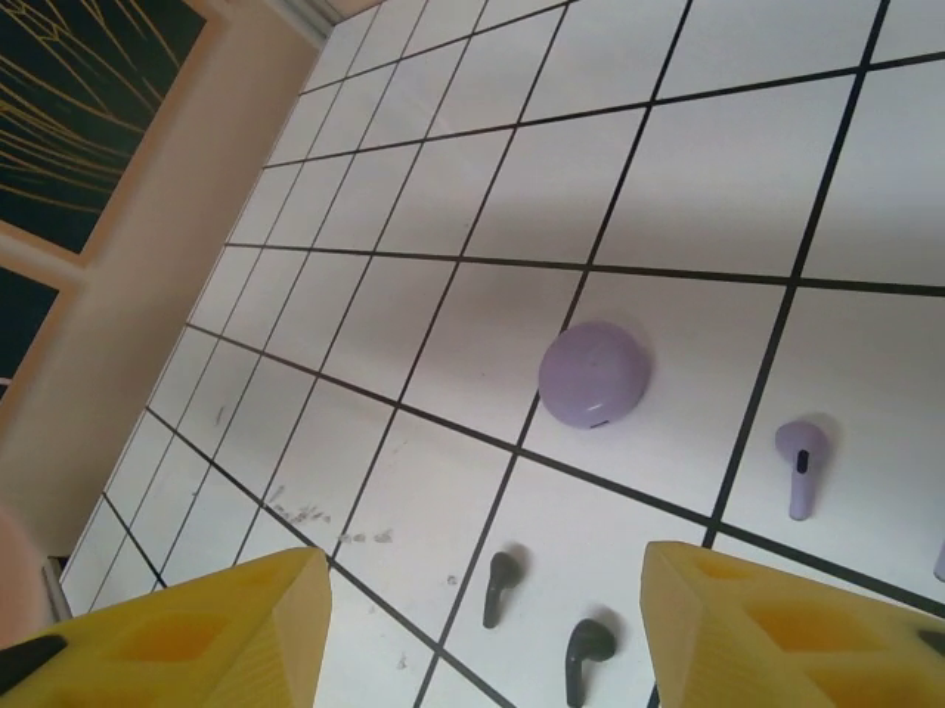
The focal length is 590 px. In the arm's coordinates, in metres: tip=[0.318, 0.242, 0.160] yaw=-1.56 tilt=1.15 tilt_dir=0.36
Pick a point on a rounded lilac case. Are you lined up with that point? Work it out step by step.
Rounded lilac case: pixel (594, 375)
Going straight down, the gripper lands at: (764, 648)
Offset right in the picture ≈ -0.035 m
Offset up in the picture ≈ 0.106 m
Picture right, in the arm's axes = (cos(yaw), sin(yaw)) = (cos(-1.56), sin(-1.56)) = (0.011, -1.000)
Picture up, in the arm's axes = (-sin(yaw), cos(yaw)) = (1.000, 0.011)
Move = offset right · picture right + offset up · picture up = -0.035 · (0.011, -1.000) + 0.106 · (1.000, 0.011) = (0.106, 0.036) m
Goal = tip + move = (0.318, 0.242) + (0.106, 0.036) = (0.424, 0.278) m
Length of the move = √(0.106² + 0.036²) = 0.112 m
Lined up (within 0.02 m)? 0.112 ≥ 0.02, so no
